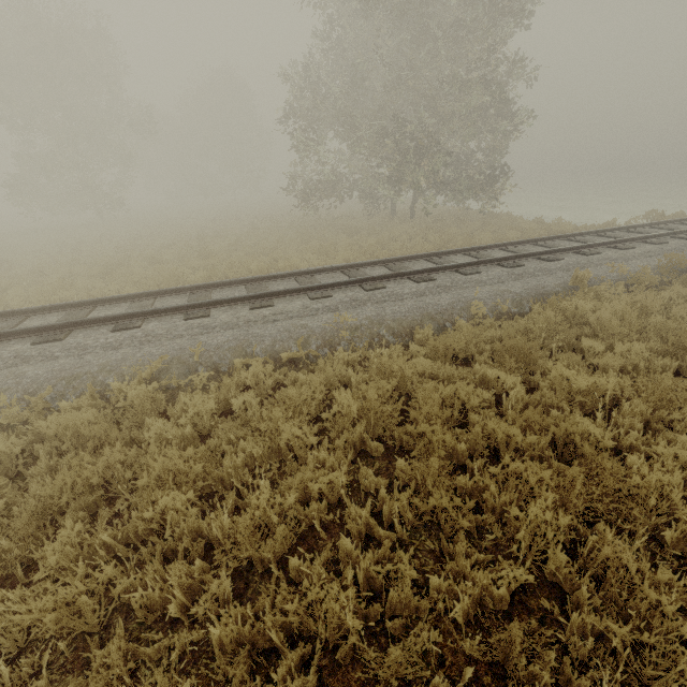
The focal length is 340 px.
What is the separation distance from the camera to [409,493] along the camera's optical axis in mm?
3537

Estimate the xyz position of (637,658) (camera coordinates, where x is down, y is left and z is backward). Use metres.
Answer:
(2.34, -2.18, -2.55)

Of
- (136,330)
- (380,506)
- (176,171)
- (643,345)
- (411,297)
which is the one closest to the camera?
(380,506)

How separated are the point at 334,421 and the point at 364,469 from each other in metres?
0.97

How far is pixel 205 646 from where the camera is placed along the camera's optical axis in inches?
109

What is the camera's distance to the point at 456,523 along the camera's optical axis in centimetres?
316

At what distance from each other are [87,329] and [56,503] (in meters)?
4.79

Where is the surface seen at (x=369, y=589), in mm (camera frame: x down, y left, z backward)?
(2203, -235, -3072)

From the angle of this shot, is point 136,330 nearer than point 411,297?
Yes

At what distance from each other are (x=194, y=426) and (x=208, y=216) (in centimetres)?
3065

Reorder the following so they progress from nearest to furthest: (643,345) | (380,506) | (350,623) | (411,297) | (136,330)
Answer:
1. (350,623)
2. (380,506)
3. (643,345)
4. (136,330)
5. (411,297)

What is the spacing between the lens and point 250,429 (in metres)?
4.98

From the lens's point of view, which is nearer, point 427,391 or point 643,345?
point 427,391

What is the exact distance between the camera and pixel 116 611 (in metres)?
3.04

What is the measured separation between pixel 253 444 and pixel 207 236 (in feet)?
57.6

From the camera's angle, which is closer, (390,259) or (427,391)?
(427,391)

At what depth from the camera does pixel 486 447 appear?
453 cm

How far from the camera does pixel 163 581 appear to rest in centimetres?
306

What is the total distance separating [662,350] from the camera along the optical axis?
593 cm

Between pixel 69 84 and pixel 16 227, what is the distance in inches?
543
